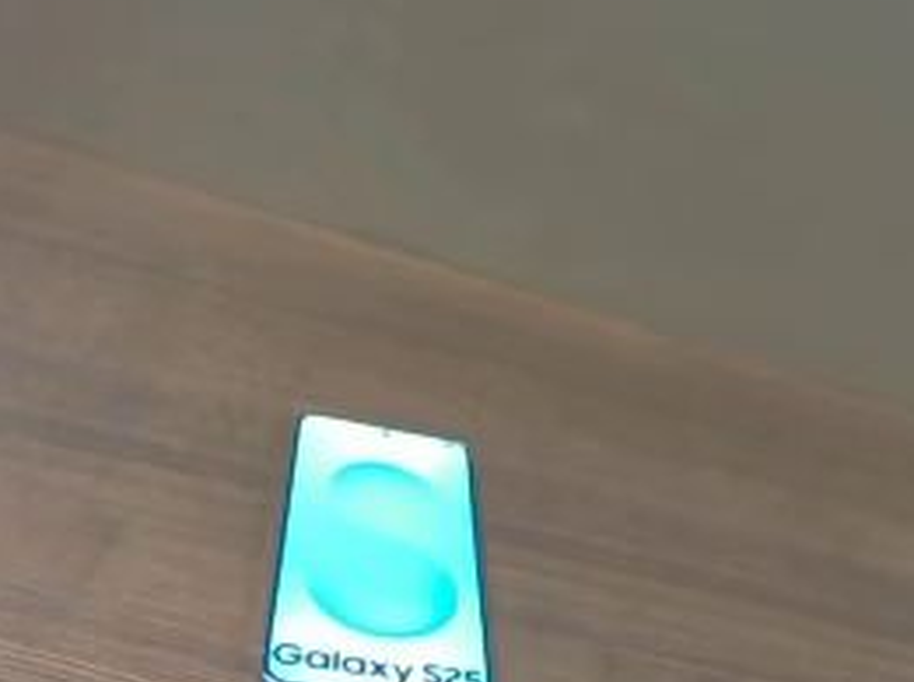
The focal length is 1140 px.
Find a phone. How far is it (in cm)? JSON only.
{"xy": [376, 648], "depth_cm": 33.9}
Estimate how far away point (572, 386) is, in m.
0.54
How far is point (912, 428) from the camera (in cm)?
62.8
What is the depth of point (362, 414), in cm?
45.9
